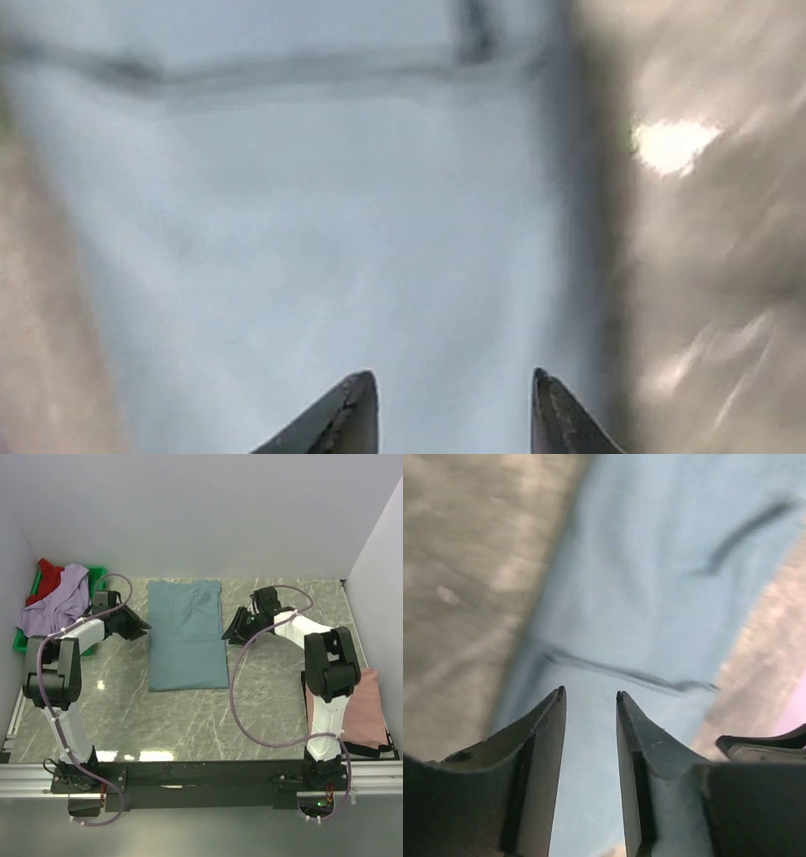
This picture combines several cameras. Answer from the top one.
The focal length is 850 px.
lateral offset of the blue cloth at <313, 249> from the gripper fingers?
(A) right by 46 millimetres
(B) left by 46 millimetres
(B)
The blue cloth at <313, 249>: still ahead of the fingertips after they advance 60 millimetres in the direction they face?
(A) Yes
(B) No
(A)
